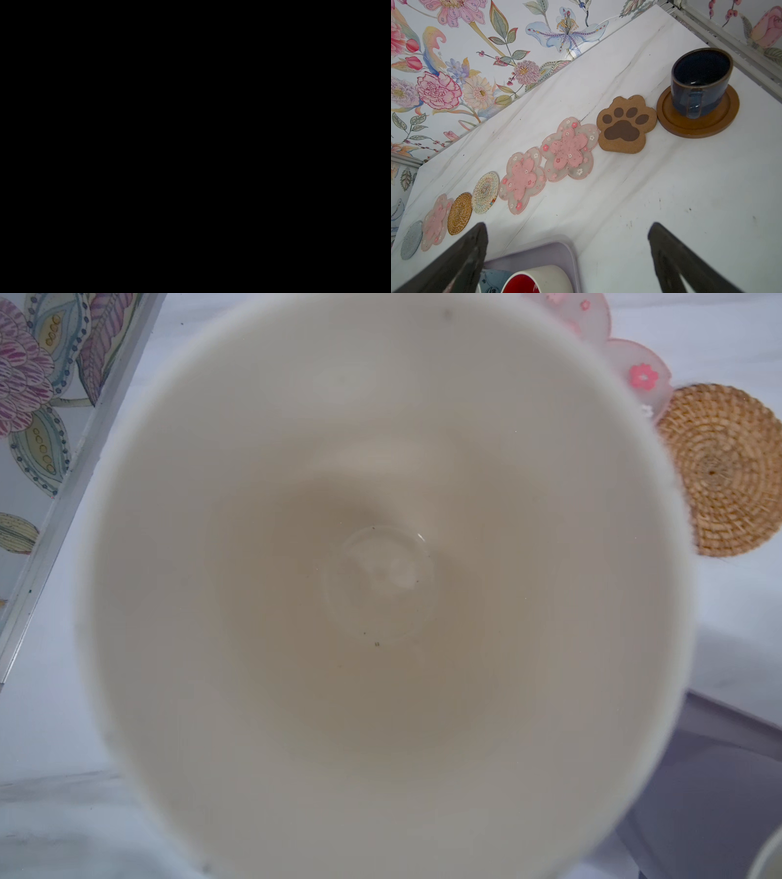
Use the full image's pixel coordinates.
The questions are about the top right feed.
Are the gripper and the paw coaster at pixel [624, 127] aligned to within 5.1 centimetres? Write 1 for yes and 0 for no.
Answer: 0
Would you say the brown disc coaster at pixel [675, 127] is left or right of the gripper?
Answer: Right.
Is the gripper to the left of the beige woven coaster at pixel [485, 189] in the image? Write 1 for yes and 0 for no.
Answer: 0
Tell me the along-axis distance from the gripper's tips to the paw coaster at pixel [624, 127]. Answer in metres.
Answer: ~0.237 metres.
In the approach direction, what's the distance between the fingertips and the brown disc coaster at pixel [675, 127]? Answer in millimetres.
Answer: ~189 millimetres.
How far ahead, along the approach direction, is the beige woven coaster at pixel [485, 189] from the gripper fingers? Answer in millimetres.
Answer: ~294 millimetres.
